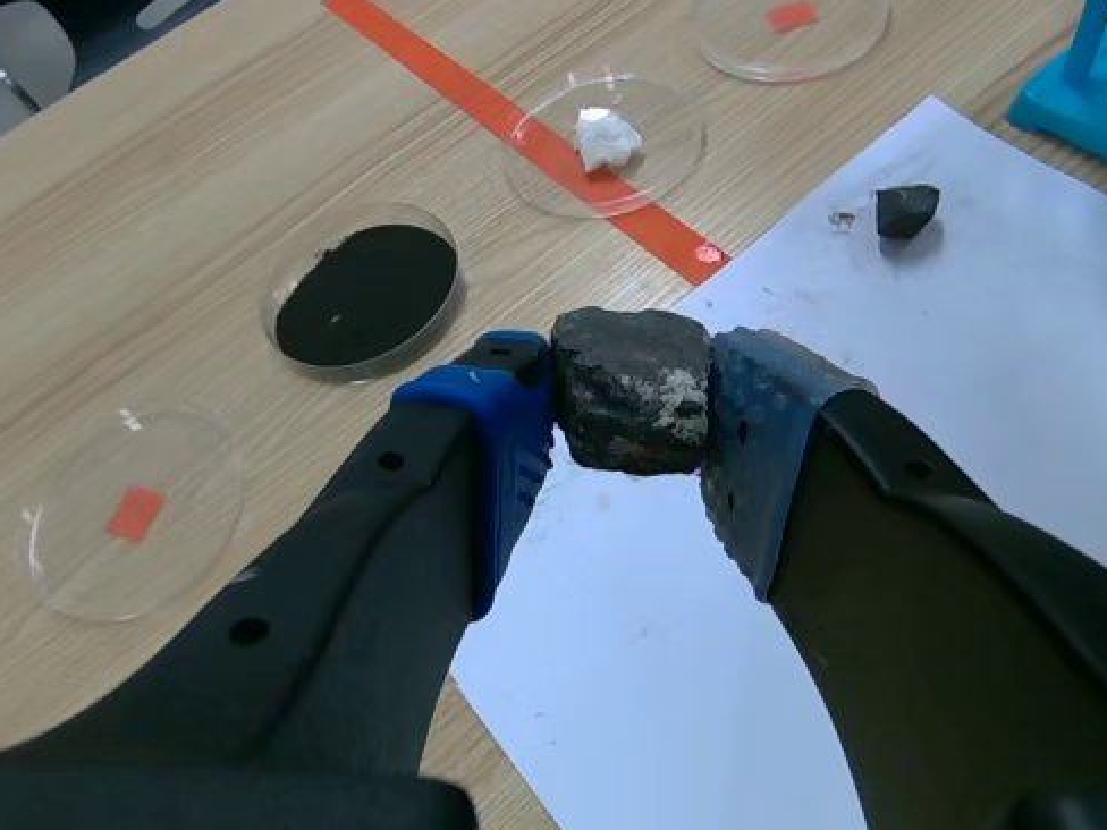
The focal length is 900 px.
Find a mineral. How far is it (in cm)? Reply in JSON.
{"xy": [634, 382], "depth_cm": 13.7}
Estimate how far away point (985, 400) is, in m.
0.293
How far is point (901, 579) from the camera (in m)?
0.095
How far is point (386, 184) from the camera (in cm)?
41.3
